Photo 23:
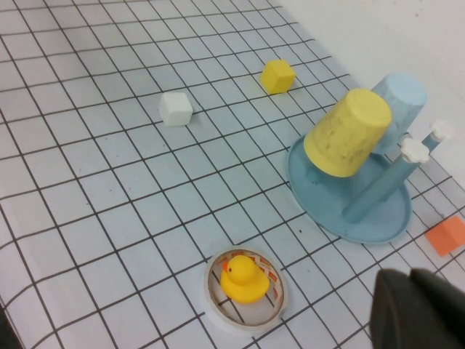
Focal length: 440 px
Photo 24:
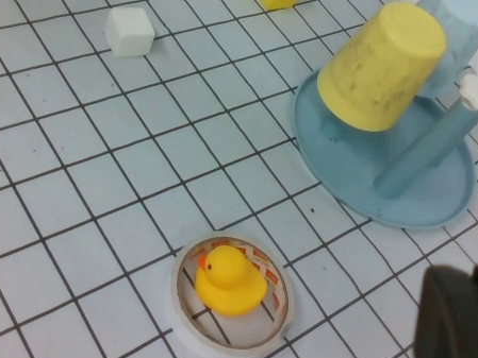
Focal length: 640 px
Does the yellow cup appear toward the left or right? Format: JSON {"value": "right"}
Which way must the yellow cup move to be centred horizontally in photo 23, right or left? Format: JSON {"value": "left"}
